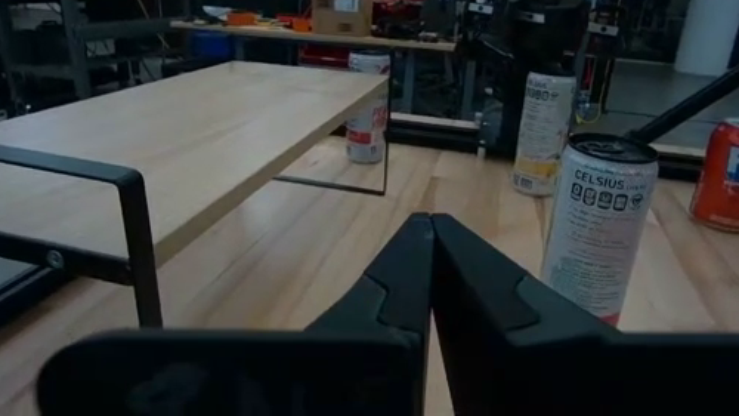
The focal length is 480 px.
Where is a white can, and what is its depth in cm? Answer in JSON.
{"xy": [550, 89], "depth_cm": 57.1}
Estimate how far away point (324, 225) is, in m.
0.513
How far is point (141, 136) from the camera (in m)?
0.305
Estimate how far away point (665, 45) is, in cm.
413.2
